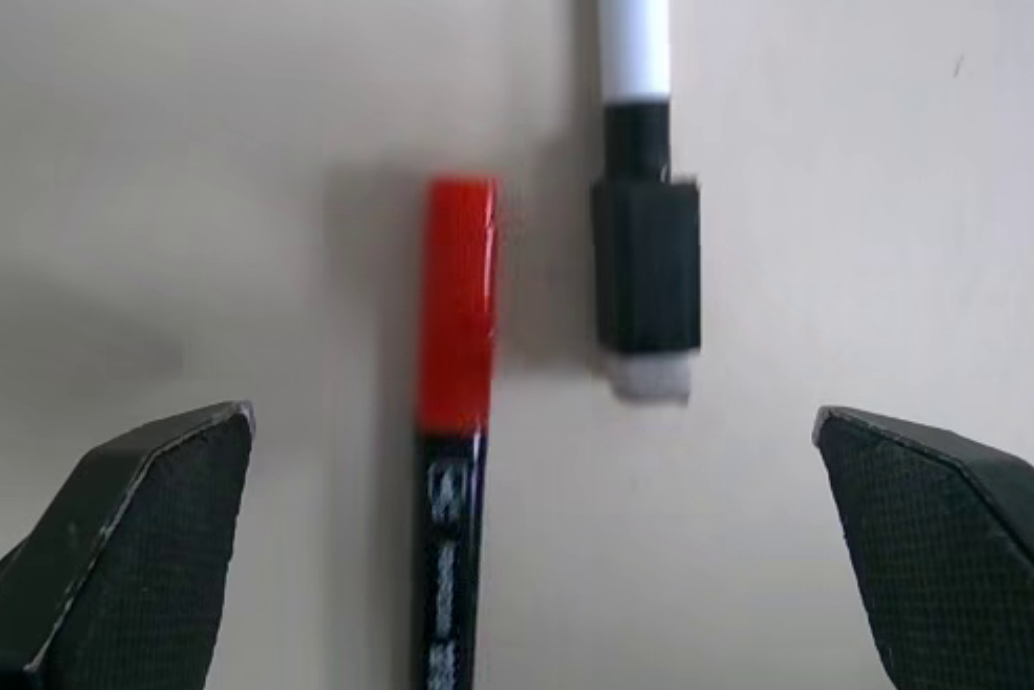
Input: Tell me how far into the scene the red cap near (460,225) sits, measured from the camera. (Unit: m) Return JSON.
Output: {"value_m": 0.108}
